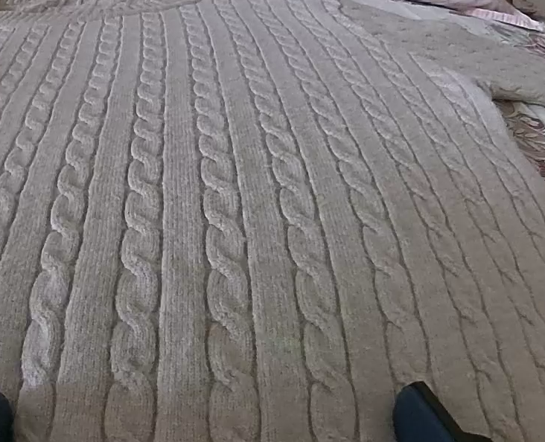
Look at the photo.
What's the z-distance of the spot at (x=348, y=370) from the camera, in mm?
124 millimeters.

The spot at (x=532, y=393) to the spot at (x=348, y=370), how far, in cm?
6.5 centimeters.

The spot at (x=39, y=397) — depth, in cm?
10.3 centimeters.

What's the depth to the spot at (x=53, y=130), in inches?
7.5 inches.

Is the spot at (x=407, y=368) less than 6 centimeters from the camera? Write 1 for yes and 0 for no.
0

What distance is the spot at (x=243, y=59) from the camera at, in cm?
26.1 centimeters.

